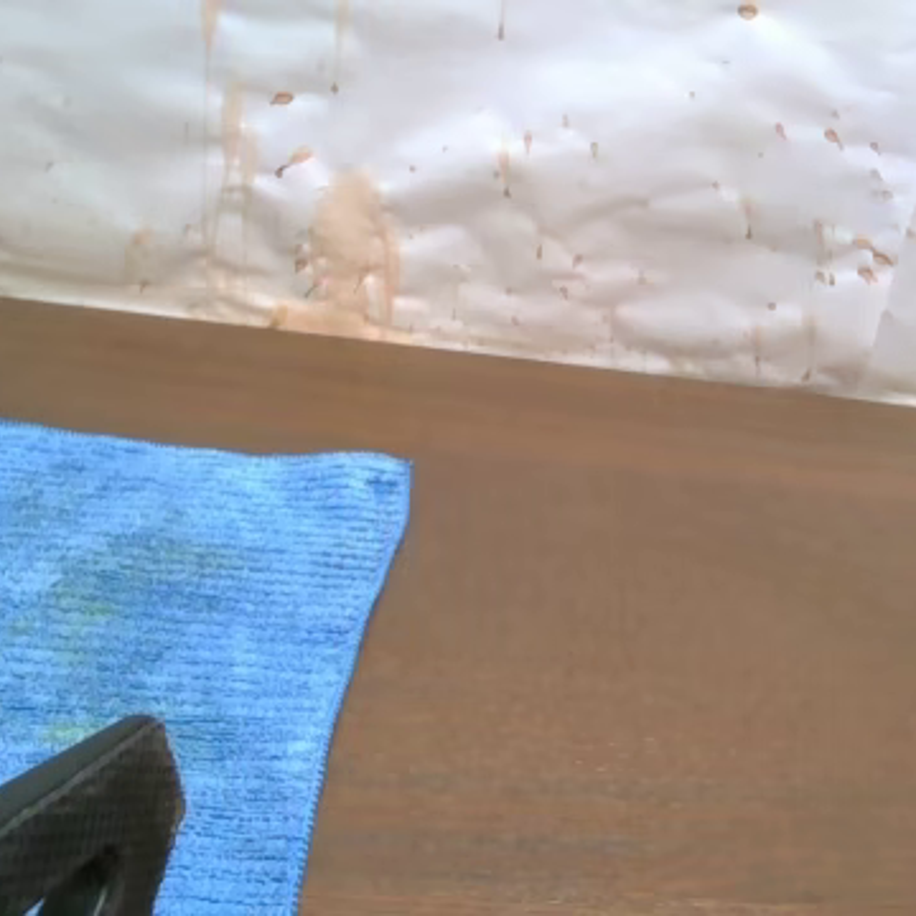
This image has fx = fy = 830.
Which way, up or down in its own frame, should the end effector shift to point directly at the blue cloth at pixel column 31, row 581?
down
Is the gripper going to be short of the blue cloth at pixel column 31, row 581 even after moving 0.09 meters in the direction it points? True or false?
true
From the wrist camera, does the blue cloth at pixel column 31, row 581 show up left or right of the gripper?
left
